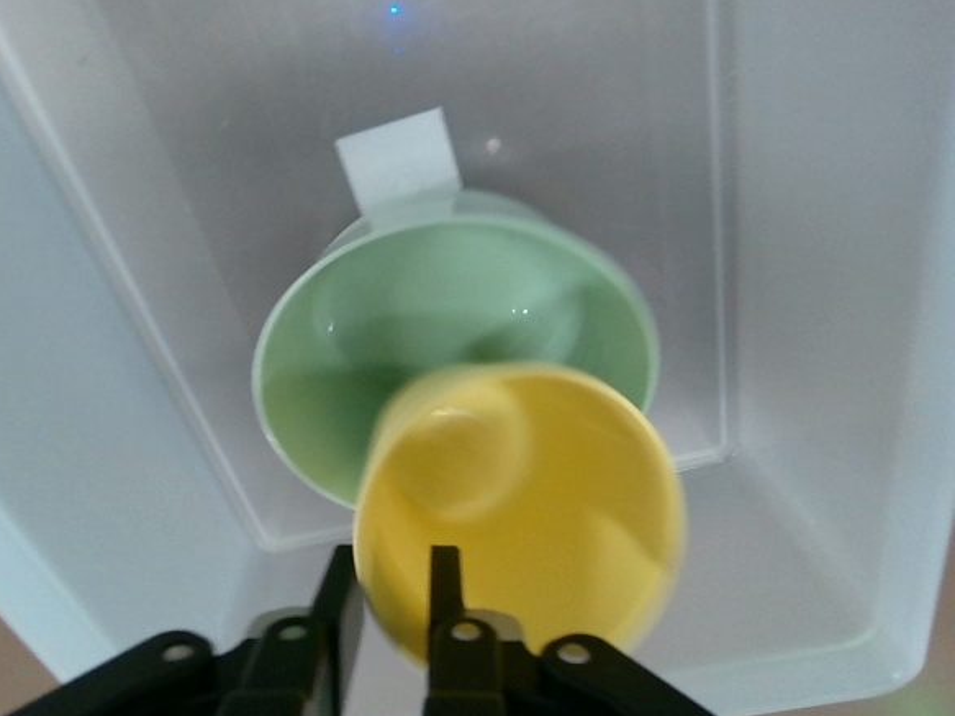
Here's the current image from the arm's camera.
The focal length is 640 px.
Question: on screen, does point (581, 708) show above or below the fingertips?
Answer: below

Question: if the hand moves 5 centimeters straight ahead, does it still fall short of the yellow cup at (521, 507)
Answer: no

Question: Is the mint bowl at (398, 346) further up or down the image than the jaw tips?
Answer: up

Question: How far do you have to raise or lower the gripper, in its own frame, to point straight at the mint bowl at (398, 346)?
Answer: 0.05 meters up

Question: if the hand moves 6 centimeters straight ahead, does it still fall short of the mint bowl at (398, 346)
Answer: yes

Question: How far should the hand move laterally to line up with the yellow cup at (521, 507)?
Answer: 0.04 meters to the right

